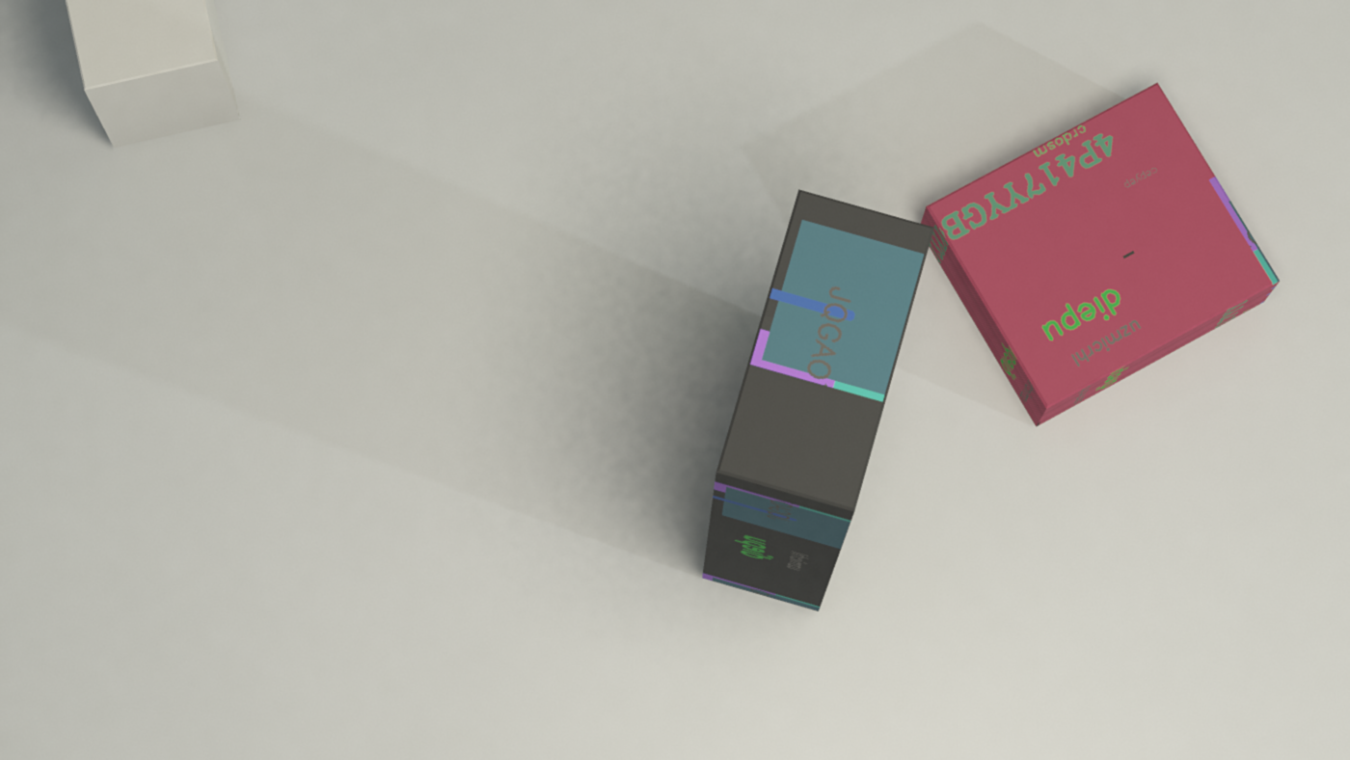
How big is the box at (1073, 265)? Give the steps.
Real size: about 9.2 cm
Endpoints: (973, 321), (1220, 185)
Size in the image = sqrt((1220 - 973)^2 + (321 - 185)^2) = 282 px
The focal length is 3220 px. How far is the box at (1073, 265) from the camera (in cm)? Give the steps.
Distance = focal length * real size / size in the image = 3220 * 9.2 / 282 = 105.0 cm
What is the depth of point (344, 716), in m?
1.03
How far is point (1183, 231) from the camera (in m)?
1.04
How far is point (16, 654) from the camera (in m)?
1.04
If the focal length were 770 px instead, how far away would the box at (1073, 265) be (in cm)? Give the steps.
Distance = focal length * real size / size in the image = 770 * 9.2 / 282 = 25.1 cm
